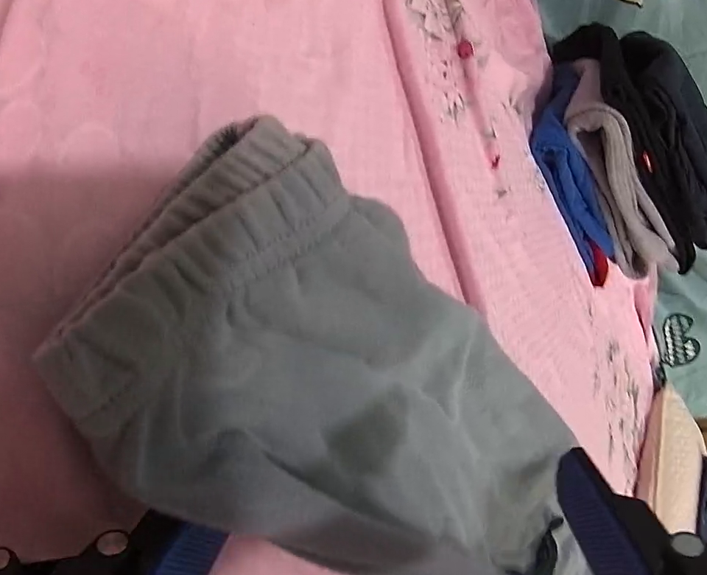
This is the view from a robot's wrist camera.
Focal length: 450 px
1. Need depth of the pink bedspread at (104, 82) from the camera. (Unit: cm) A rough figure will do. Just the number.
11
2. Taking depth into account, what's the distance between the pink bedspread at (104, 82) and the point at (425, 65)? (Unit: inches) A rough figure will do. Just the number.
8
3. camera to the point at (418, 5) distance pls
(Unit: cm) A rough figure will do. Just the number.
27
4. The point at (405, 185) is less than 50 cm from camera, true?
Yes.
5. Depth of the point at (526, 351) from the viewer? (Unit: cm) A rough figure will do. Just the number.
30
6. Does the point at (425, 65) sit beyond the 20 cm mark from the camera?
Yes.
